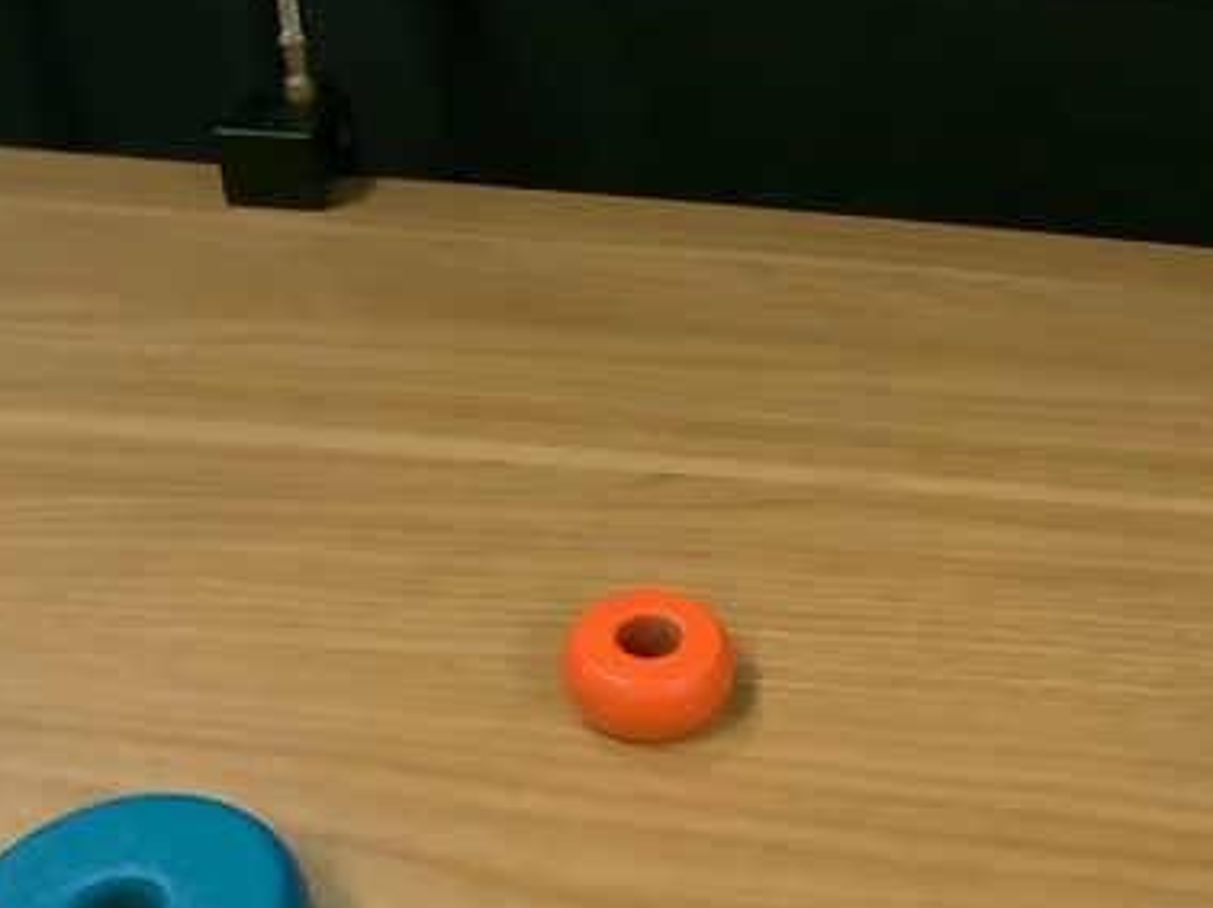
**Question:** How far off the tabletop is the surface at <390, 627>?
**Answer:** Its height is 0 mm.

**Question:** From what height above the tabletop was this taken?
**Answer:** It's 227 mm up.

